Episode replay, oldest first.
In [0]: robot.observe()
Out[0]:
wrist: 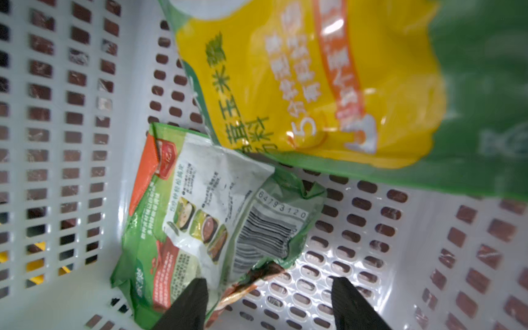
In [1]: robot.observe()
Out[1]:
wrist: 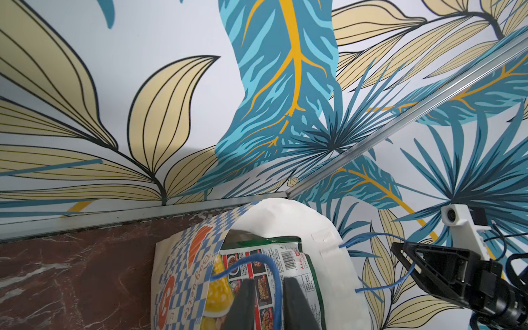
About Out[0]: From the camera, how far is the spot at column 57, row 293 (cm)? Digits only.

13.5

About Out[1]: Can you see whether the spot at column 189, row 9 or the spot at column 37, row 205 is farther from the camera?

spot at column 37, row 205

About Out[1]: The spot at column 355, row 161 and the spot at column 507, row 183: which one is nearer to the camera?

spot at column 507, row 183

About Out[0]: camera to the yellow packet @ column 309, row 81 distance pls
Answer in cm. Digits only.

5.6

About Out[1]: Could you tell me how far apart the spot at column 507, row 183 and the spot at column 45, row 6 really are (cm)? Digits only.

84.8

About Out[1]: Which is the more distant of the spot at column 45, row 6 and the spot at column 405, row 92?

spot at column 405, row 92

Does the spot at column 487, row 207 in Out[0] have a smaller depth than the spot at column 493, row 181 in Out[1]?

Yes.

